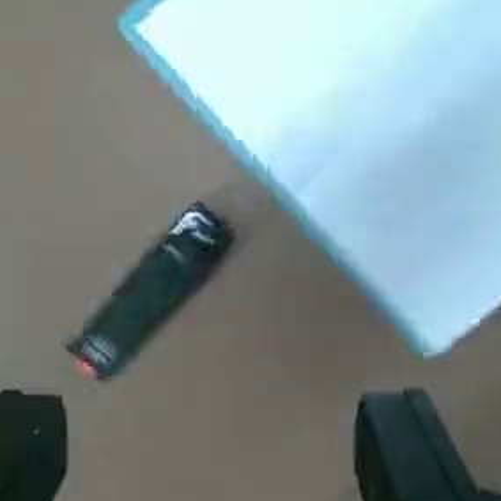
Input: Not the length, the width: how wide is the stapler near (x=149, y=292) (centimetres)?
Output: 3.7 centimetres
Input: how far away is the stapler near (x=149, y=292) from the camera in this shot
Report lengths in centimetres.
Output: 40.4 centimetres
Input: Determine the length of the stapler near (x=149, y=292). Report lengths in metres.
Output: 0.132 metres
